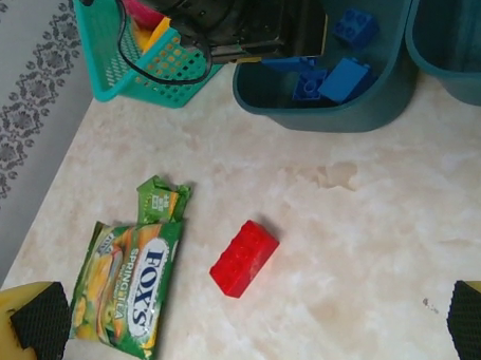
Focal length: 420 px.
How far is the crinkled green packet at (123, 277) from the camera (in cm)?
43.0
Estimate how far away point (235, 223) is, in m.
0.415
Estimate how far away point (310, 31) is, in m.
0.321
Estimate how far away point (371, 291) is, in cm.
30.9
